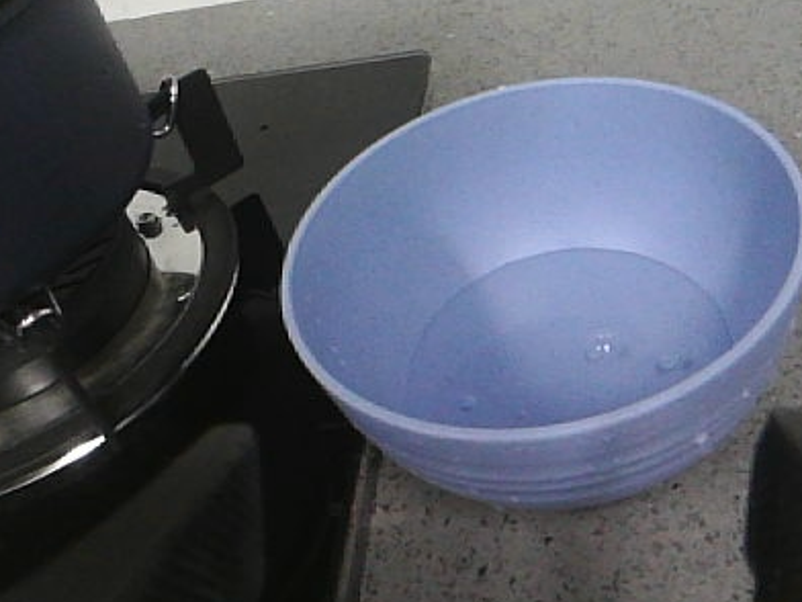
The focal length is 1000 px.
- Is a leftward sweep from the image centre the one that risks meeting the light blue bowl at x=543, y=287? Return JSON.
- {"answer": "no"}
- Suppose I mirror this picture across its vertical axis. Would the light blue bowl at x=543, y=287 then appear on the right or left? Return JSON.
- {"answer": "left"}
